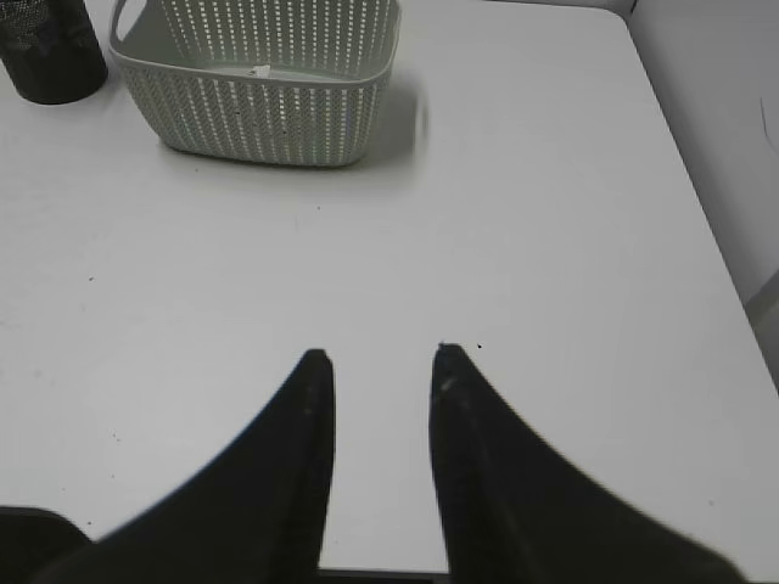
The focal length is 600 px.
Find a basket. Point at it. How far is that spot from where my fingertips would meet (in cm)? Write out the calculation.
Where the fingertips would meet: pixel (386, 394), depth ≈ 12.1 cm
Basket: pixel (192, 57), depth ≈ 53.9 cm
Ahead = object depth - fingertip depth = 53.9 - 12.1 = 41.8 cm
Right of the fingertips ≈ -17.7 cm
Down from the fingertips ≈ -21.5 cm
Straight-line distance = √(ahead² + right² + down²) = √(41.8² + (-17.7)² + (-21.5)²) = 50.2 cm
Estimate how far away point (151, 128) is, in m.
0.50
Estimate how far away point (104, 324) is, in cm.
38.6
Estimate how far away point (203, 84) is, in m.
0.41
